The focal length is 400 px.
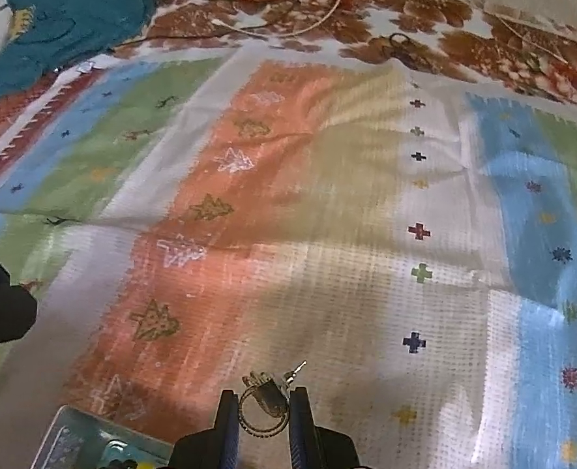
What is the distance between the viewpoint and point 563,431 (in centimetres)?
21.0

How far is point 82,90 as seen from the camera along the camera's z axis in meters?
0.587

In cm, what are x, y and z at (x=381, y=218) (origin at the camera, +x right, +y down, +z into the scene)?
(8.1, -1.6, 34.6)

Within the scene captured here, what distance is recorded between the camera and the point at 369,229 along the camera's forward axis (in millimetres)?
335

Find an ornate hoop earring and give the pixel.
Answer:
[263,409]

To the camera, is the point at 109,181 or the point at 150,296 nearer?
the point at 150,296

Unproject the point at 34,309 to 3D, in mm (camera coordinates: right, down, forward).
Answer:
(-80, 21, 107)

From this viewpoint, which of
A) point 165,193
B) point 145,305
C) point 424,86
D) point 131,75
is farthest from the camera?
point 131,75

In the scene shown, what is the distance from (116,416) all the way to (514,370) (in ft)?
0.916

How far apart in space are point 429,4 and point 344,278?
717 millimetres

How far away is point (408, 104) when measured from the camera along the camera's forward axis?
0.481 m

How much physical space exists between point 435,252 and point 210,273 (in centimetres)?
18.3

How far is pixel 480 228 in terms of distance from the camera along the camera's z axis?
1.100ft

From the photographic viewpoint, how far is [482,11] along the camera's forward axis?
2.252ft

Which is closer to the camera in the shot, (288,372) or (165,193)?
(288,372)

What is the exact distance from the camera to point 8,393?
0.228 meters

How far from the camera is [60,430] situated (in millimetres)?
167

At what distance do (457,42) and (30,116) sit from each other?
759 mm
